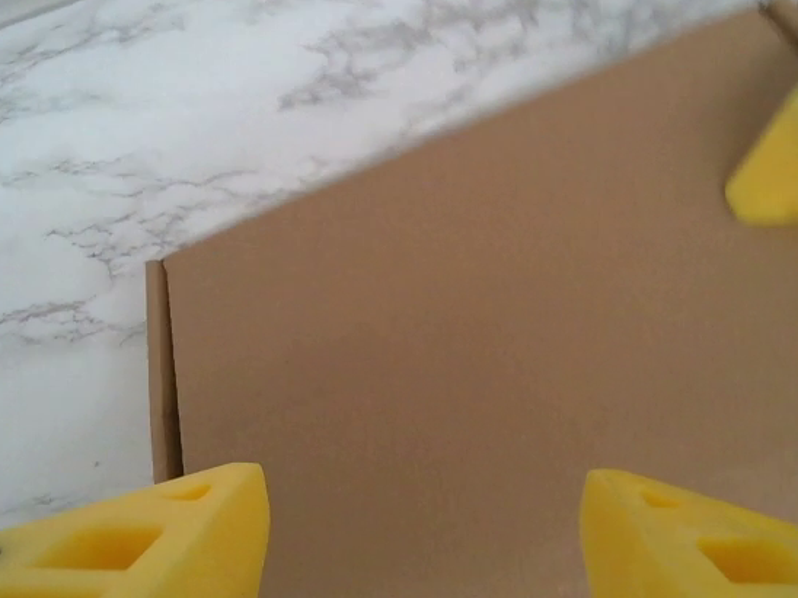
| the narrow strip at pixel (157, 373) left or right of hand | left |
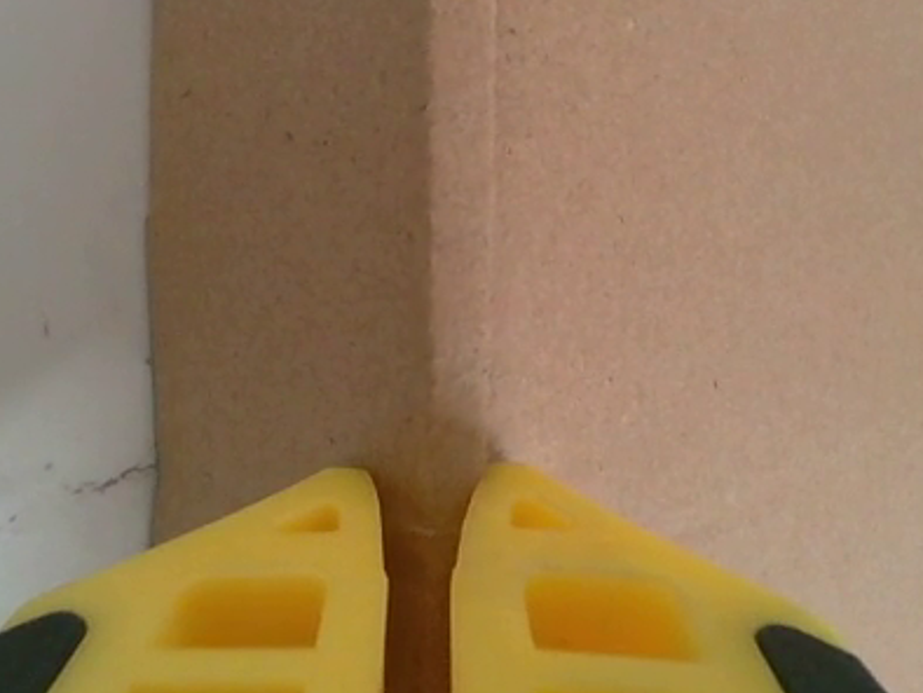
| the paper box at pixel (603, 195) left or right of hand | right |
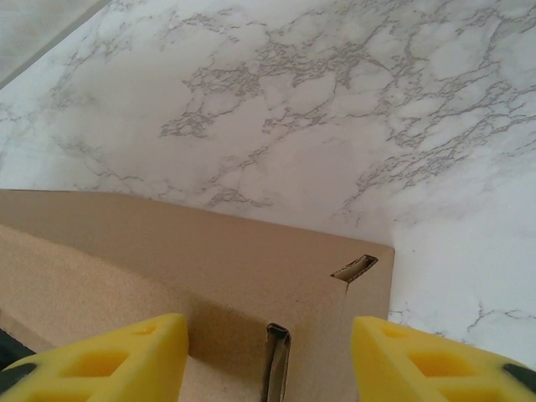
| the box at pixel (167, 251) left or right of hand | left |
